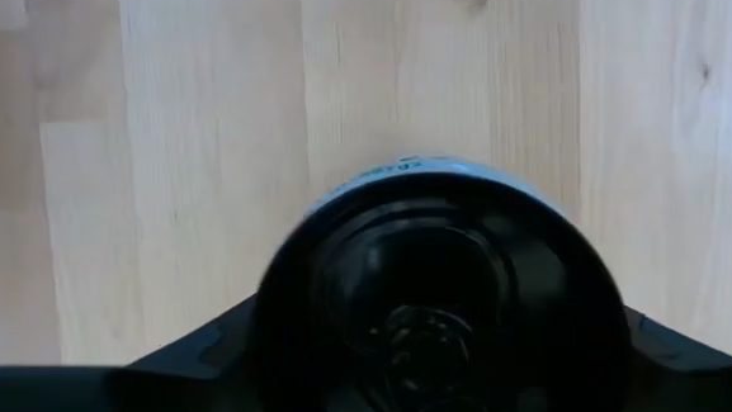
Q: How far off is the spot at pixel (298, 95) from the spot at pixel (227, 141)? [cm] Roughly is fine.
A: Somewhere around 4cm.
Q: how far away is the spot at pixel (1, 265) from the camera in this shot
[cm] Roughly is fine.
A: I'd estimate 21cm.
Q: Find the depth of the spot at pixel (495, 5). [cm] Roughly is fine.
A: Roughly 20cm from the viewpoint.
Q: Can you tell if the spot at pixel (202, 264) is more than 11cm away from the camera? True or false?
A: True.
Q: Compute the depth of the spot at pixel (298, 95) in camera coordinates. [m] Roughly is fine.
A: It's roughly 0.20m from the lens.
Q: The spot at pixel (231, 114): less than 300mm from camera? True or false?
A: True.
